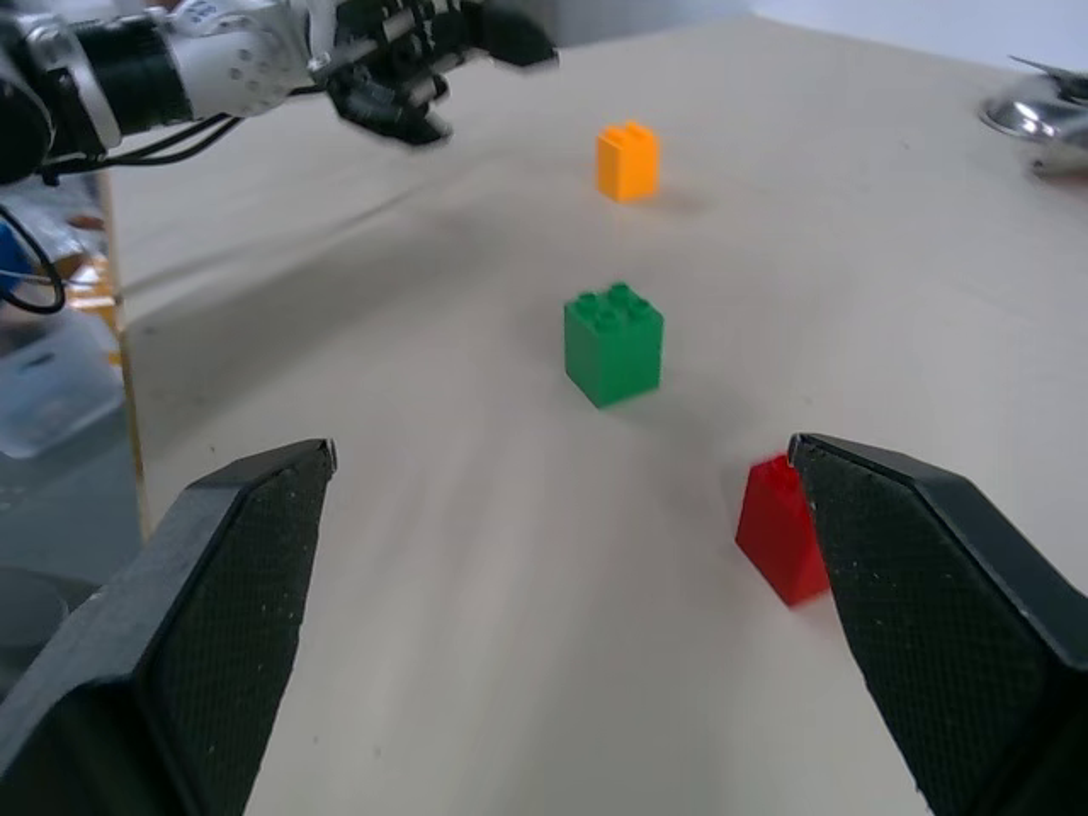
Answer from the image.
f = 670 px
width of the orange-yellow cube (m) = 0.041
depth at the orange-yellow cube (m) = 0.441
